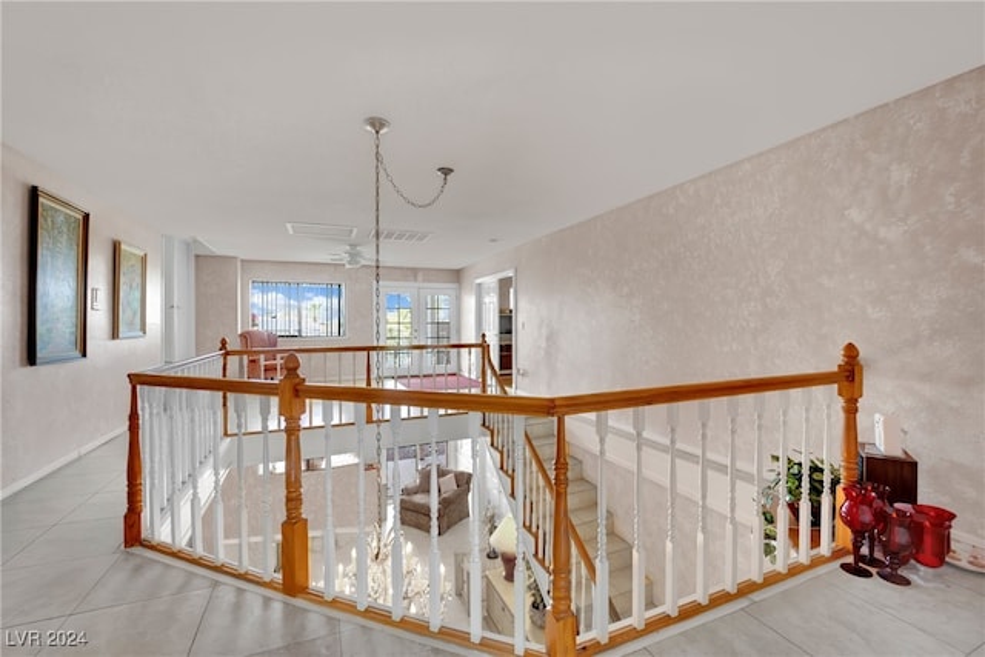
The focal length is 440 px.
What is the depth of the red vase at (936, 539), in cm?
204.7
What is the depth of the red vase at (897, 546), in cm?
200.8
